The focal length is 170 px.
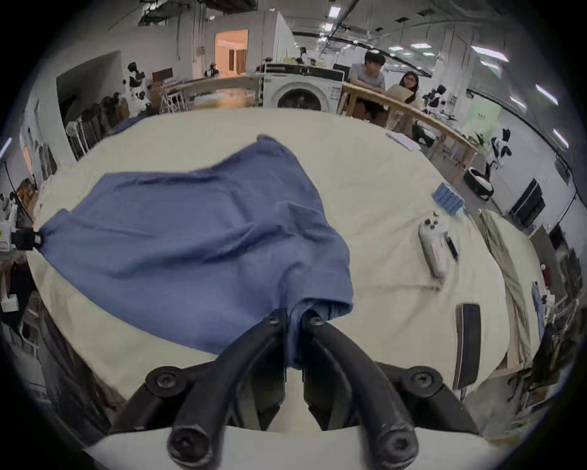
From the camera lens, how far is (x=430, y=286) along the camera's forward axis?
22.6 cm

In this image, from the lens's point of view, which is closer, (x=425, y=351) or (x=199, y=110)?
(x=425, y=351)

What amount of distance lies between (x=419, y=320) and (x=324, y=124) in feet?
2.455

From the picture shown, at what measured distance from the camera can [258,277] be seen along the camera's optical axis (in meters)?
0.176

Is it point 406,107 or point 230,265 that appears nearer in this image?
point 230,265

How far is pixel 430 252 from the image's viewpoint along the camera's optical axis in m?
0.256

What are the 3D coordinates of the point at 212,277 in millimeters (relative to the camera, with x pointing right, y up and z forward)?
(-89, -47, 176)

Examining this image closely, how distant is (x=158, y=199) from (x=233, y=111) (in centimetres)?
73.8

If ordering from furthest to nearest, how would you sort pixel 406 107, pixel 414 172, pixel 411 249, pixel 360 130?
1. pixel 406 107
2. pixel 360 130
3. pixel 414 172
4. pixel 411 249

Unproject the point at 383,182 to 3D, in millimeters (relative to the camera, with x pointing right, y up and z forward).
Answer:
(230, 135, 395)

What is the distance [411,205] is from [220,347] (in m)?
0.454

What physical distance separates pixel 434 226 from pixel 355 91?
130.9cm

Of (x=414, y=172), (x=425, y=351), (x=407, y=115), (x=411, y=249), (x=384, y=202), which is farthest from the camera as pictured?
(x=407, y=115)

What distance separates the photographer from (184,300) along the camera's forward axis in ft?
0.506

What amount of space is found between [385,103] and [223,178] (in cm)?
145.3

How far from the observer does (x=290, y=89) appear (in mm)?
1014

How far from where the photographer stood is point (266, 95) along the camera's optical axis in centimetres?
105.7

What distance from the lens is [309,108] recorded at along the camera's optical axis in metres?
1.152

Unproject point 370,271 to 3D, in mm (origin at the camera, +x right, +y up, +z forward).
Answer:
(113, -53, 236)

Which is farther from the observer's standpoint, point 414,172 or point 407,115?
point 407,115

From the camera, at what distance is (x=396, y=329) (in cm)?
18.5

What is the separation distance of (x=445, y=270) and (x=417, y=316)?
0.113 metres

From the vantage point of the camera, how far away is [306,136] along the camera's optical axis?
51.2 cm
